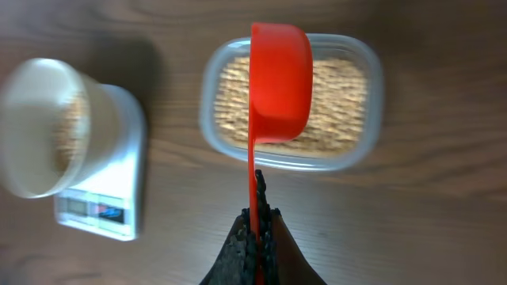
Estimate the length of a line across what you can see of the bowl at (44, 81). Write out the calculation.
True span ~ 15.1 cm
Edge pixels: (59, 61), (59, 191)
Span in pixels = 191 - 61 = 130 px
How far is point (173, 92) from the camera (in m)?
0.362
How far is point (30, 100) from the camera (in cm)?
35.2
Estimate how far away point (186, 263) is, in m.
0.340
